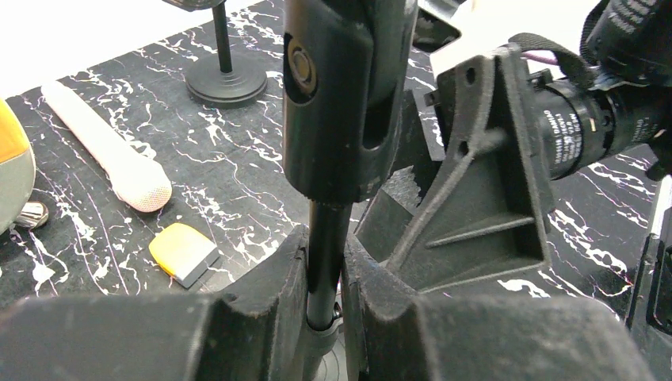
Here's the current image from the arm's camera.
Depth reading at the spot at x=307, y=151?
Around 7.6 cm.
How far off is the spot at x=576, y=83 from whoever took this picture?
I'd say 18.3 cm.
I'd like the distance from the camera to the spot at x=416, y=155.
The camera is 21.4 cm from the spot at x=416, y=155.
